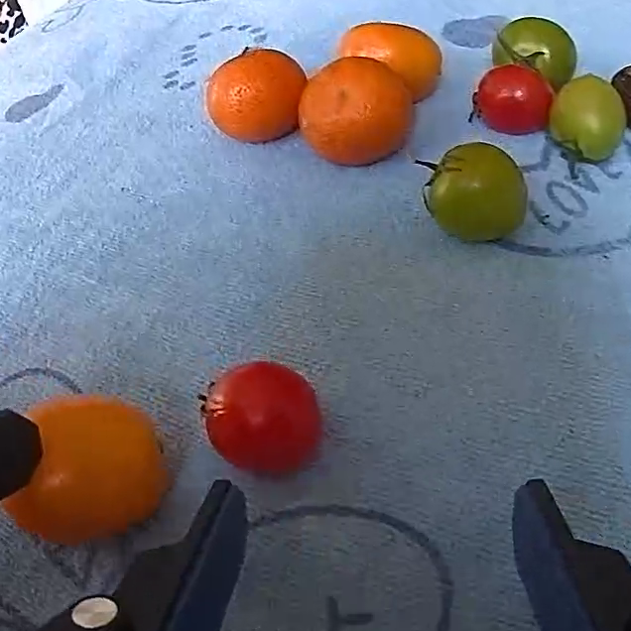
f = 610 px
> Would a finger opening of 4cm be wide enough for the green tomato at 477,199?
yes
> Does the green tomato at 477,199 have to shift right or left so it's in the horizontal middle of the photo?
left
